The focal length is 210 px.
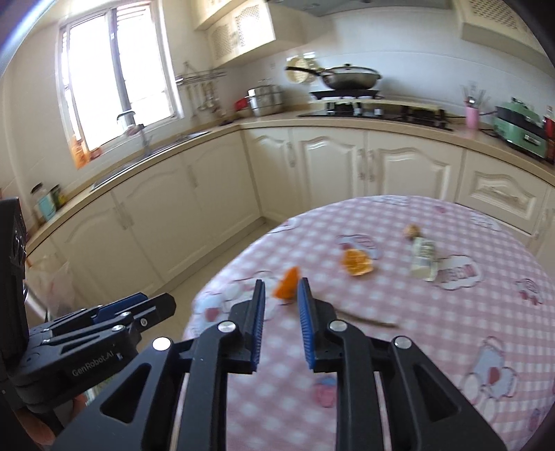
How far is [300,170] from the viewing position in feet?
3.670

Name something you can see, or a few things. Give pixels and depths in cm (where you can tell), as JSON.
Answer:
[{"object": "thin brown twig", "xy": [368, 321], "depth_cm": 19.6}, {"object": "stove", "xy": [393, 116]}, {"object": "countertop", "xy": [347, 120], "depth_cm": 76.5}, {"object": "plastic bag", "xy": [52, 281]}, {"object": "small empty bottle", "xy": [424, 259], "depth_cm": 22.7}, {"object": "green appliance", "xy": [520, 127]}]

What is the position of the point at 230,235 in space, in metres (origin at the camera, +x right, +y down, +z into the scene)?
(-0.344, 0.018, 1.475)

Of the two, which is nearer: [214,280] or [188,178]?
[214,280]

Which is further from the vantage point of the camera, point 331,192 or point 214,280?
point 331,192

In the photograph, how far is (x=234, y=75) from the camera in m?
1.555

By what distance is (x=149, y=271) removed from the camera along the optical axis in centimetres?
108.5

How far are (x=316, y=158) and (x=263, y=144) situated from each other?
14.81 inches

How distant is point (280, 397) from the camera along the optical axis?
0.484 ft

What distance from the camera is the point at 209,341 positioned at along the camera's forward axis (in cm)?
6.8

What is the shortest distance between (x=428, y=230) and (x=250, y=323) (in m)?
0.322

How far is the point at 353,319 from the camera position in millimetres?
202

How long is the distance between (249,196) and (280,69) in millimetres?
1094

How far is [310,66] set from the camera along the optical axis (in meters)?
1.192

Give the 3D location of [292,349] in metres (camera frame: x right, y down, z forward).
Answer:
(0.012, 0.115, 0.188)

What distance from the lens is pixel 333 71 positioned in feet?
2.674

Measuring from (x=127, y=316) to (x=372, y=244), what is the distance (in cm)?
29.5

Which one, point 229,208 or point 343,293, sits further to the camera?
point 229,208
